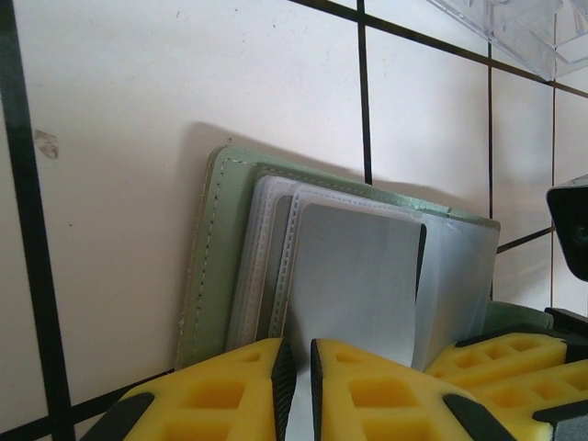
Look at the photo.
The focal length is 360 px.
> How far does the camera sit from point (154, 300), in centimeters? Tell me briefly.
The depth of point (154, 300) is 8.5 cm.
> Camera-to-point (477, 318) range, in centimeters? Tell me briefly.
Point (477, 318) sits 16.5 cm from the camera.
> Depth of point (164, 39) from the viewer, in centimeters? Tell me briefly.
The camera sees point (164, 39) at a depth of 8.4 cm.
> Camera distance of point (139, 378), in centimeters? Tell me briefly.
The distance from the camera to point (139, 378) is 8.4 cm.
> I'm wondering how far point (164, 39) is from point (278, 20). Report lengths in centimeters. Tell me briefly.
The Euclidean distance from point (278, 20) to point (164, 39) measures 3.6 cm.
